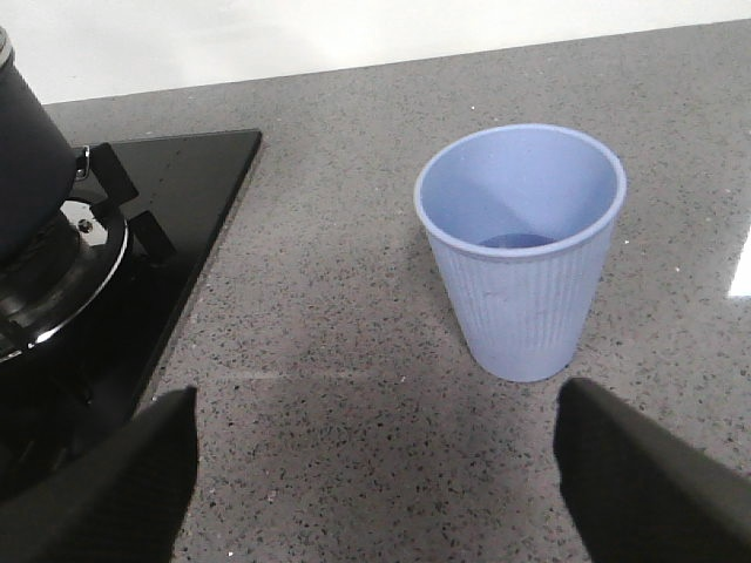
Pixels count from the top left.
In the gripper's forward direction, the gap from the tips to the light blue ribbed cup at (520, 202) measures 17.1 cm.
To line the gripper up with the light blue ribbed cup at (520, 202), it should move 6.9 cm right and 0.4 cm up.
